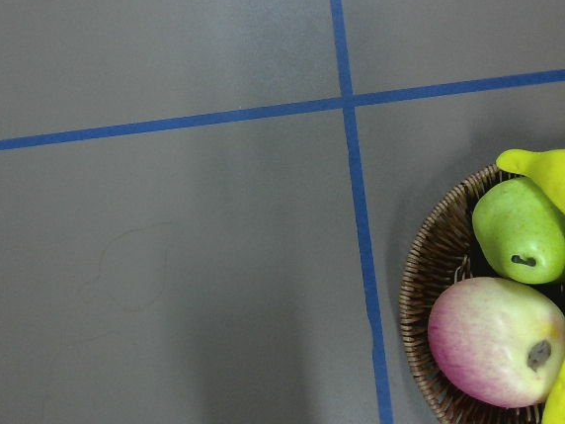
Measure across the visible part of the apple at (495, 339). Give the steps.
True size ≈ 7.7 cm
Endpoints: (476, 398), (515, 282)
Size in pixels = sqrt((515 - 476)^2 + (398 - 282)^2) = 122 px
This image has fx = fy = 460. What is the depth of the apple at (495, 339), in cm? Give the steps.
Depth = focal length * true size / size in pixels = 460 * 7.7 / 122 = 29.0 cm
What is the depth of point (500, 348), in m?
0.271
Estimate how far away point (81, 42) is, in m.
0.440
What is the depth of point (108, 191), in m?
0.413
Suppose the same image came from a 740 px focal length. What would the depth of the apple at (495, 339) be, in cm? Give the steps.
Depth = focal length * true size / size in pixels = 740 * 7.7 / 122 = 46.7 cm
